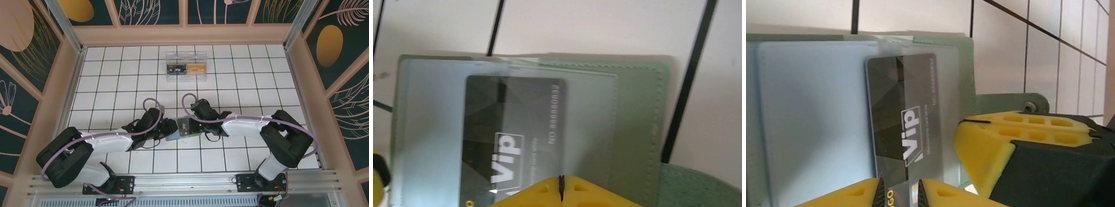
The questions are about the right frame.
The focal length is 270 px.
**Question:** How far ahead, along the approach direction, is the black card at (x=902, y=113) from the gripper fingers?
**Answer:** 51 millimeters.

